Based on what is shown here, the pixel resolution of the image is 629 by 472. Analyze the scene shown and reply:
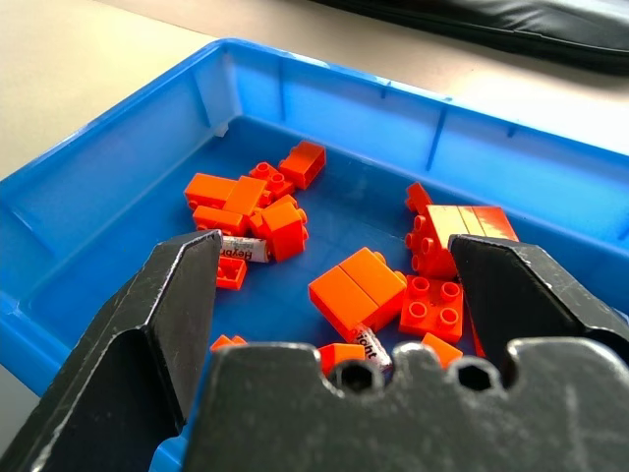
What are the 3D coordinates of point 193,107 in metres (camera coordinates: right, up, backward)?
(-0.082, 0.090, -0.273)

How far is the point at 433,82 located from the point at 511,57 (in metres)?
0.091

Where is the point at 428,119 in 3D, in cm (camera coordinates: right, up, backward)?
(7.2, 7.0, -23.4)

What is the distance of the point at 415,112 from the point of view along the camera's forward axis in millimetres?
236

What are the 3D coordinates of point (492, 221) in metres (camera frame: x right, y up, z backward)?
(0.099, 0.007, -0.208)

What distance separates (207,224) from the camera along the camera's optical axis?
23.3 cm

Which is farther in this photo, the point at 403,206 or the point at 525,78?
the point at 525,78

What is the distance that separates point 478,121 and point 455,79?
160mm

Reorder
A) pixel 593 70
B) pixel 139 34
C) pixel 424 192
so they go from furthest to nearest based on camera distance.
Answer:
pixel 139 34, pixel 593 70, pixel 424 192

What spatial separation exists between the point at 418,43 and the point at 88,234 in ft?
1.156

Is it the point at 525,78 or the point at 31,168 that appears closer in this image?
the point at 31,168

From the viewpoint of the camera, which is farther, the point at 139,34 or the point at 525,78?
the point at 139,34

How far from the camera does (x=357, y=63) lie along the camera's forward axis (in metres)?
0.373

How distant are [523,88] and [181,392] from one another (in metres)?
0.379

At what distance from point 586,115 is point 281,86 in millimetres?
248

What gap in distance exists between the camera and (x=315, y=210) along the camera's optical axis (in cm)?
25.1

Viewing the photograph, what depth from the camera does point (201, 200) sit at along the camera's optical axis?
243mm

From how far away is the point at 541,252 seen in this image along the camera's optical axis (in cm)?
7.4

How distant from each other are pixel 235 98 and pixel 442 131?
6.21 inches

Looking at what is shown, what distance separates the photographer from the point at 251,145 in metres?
0.290

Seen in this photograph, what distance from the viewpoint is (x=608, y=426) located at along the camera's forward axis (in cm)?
4.4

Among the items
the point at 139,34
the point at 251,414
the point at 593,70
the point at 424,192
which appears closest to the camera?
the point at 251,414

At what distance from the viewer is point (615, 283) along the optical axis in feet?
0.696
